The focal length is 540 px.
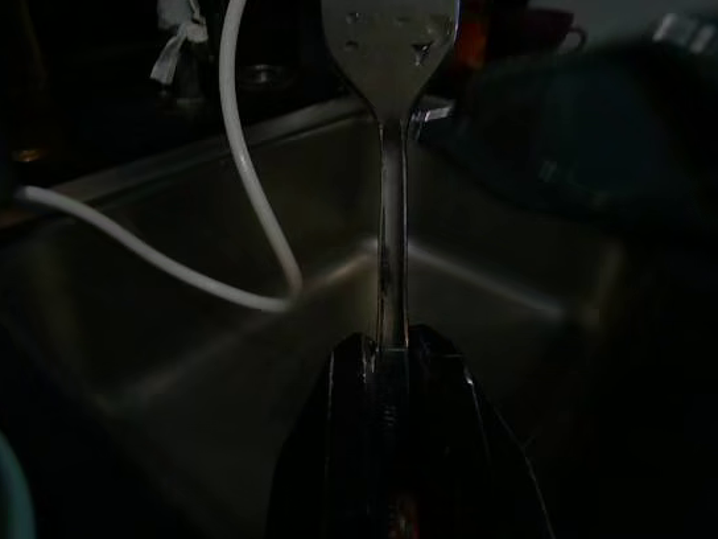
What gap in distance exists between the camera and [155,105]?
51.5cm

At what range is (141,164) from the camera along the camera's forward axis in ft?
1.473

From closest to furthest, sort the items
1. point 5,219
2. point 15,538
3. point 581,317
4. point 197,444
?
point 15,538 → point 5,219 → point 197,444 → point 581,317

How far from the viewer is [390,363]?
89 millimetres

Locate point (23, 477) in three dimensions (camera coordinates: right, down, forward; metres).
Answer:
(-0.105, 0.065, 0.162)

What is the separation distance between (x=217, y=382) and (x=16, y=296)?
202 millimetres

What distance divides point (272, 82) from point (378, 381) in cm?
55.6

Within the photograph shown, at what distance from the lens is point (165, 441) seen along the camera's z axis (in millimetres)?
450

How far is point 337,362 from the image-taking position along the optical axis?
0.290ft

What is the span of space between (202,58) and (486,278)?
0.391 m

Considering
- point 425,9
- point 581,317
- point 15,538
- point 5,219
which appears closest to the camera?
point 425,9

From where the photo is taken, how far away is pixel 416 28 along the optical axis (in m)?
0.104

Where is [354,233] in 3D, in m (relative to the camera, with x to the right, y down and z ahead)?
(-0.007, -0.045, 0.669)

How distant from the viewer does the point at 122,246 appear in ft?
1.404

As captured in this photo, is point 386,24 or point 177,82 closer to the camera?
point 386,24

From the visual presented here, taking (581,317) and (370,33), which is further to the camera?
(581,317)

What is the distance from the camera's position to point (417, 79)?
105 millimetres

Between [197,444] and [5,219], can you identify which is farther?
[197,444]

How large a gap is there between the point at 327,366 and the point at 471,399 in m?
0.024

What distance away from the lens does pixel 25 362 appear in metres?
0.232

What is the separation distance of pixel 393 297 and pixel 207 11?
484 millimetres

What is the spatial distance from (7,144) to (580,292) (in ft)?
1.836

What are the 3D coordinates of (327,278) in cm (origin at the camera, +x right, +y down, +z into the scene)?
(-3.8, 1.0, 64.4)
